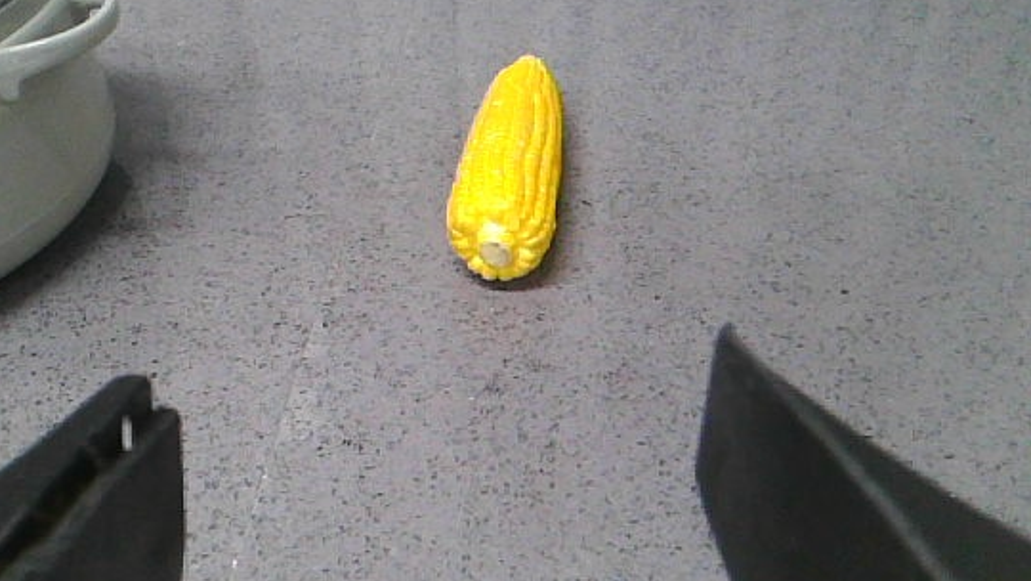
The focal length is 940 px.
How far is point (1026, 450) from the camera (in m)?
0.354
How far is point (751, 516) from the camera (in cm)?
10.0
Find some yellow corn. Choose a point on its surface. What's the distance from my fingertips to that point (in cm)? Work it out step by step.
Where the fingertips would meet: pixel (440, 436), depth ≈ 11.7 cm
Yellow corn: pixel (504, 192), depth ≈ 42.3 cm
Forward = object depth - fingertip depth = 42.3 - 11.7 = 30.6 cm
Right of the fingertips ≈ 3.7 cm
Down from the fingertips ≈ -2.6 cm
Distance = √(forward² + right² + down²) = √(30.6² + 3.7² + (-2.6)²) = 30.9 cm
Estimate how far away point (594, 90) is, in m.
0.578
